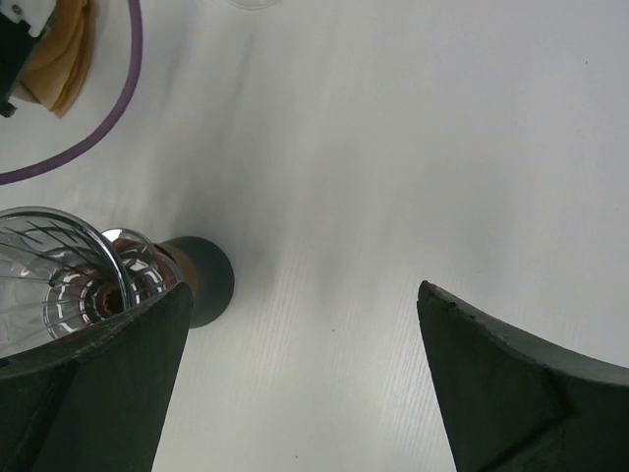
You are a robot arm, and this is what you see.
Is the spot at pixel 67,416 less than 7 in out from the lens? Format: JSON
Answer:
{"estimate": true}
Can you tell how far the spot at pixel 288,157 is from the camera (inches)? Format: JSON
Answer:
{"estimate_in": 15.1}
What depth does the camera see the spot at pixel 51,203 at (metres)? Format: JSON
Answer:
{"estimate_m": 0.400}
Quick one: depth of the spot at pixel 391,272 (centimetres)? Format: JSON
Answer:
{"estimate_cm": 37.0}
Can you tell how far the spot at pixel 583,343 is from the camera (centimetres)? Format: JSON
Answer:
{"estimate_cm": 35.2}
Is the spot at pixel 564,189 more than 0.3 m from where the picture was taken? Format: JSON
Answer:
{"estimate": true}
